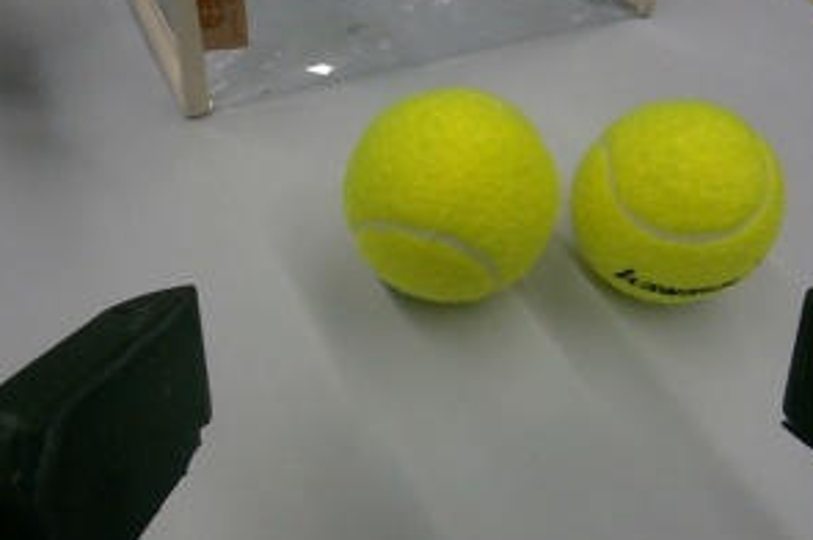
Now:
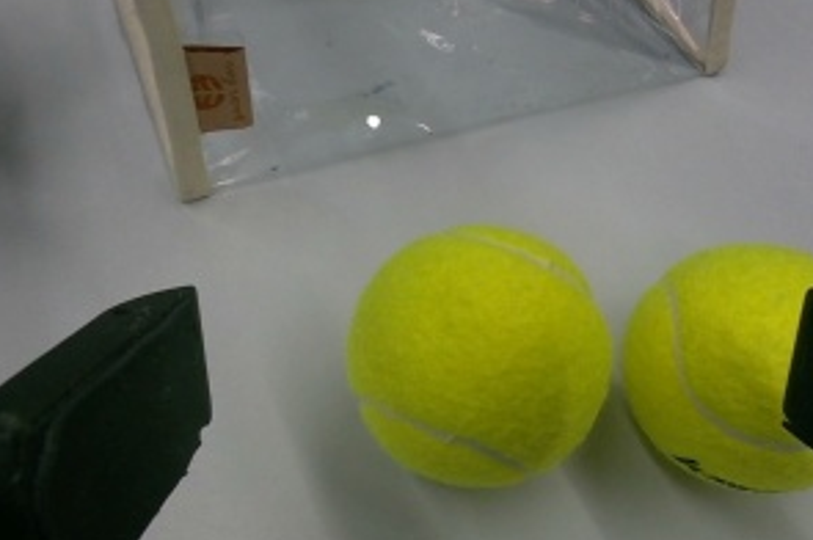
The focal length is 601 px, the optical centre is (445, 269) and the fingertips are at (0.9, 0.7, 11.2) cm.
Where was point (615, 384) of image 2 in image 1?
[563, 230]
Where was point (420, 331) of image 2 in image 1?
[403, 151]
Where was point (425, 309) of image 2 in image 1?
[406, 135]
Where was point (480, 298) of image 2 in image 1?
[449, 122]
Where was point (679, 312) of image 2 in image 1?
[610, 150]
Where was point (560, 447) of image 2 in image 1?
[519, 247]
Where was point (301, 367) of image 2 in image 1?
[300, 237]
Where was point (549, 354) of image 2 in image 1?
[507, 163]
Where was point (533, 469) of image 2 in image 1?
[498, 271]
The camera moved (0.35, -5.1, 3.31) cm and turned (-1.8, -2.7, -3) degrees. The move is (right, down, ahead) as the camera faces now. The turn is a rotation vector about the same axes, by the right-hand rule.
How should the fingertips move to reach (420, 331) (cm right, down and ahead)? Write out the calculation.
Same point in image 1: (403, 151)
Lens distortion: small
Without the rotation = (403, 151) rotated by (1.8, 2.7, 3) degrees = (438, 130)
Shift in y = 130 − 331 = -201 px
Pixels from centre = 130 − 269 = -139 px
Depth = (focal length × move down − pixels from centre × move ahead) / shift = (601 × (-5.1) − (-139) × 3.31) / (-201) = (-3065.1 − (-460.09)) / (-201) = -2605.01 / (-201) = 13.0 cm
Right of the camera = (x − centre x) × depth / focal length = (420 − 445) × 13.0 / 601 = -0.5 cm
Down from the camera = (y − centre y) × depth / focal length = (331 − 269) × 13.0 / 601 = 1.3 cm
From the fingertips = (right, down, depth) − fingertips = (-0.5, 1.3, 13.0) − (0.9, 0.7, 11.2) = (-1.4, 0.6, 1.8) cm
Between the fingers? maybe
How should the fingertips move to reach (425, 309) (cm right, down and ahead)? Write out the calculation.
Same point in image 1: (406, 135)
Lens distortion: small
Without the rotation = (406, 135) rotated by (1.8, 2.7, 3) degrees = (442, 114)
Shift in y = 114 − 309 = -195 px
Pixels from centre = 114 − 269 = -155 px
Depth = (focal length × move down − pixels from centre × move ahead) / shift = (601 × (-5.1) − (-155) × 3.31) / (-195) = (-3065.1 − (-513.05)) / (-195) = -2552.05 / (-195) = 13.1 cm
Right of the camera = (x − centre x) × depth / focal length = (425 − 445) × 13.1 / 601 = -0.4 cm
Down from the camera = (y − centre y) × depth / focal length = (309 − 269) × 13.1 / 601 = 0.9 cm
From the fingertips = (right, down, depth) − fingertips = (-0.4, 0.9, 13.1) − (0.9, 0.7, 11.2) = (-1.3, 0.2, 1.9) cm
Between the fingers? no
